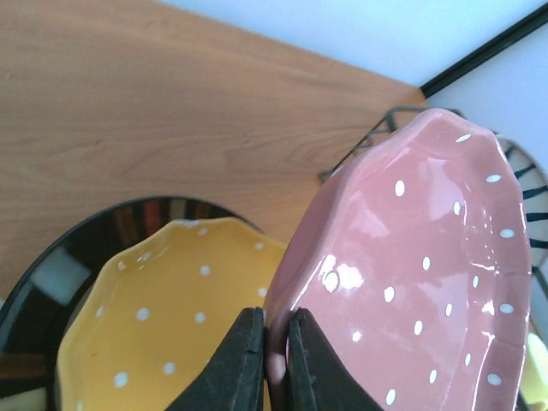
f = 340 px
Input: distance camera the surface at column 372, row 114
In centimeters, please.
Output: 60.4 cm
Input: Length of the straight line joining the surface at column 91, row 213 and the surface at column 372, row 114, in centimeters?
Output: 51.0 cm
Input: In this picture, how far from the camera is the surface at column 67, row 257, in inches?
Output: 7.7 in
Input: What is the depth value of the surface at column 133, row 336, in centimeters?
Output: 20.2 cm
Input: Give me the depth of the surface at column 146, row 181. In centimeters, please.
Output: 27.6 cm
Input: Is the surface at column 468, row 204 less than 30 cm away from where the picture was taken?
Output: yes
